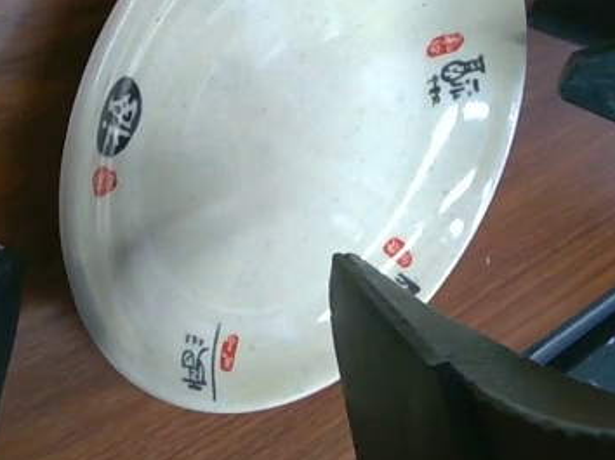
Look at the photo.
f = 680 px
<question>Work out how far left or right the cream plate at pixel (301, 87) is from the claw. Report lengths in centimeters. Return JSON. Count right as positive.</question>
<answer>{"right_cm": 3.2}</answer>
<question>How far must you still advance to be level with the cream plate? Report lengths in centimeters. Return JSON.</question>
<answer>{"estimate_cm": 5.2}</answer>
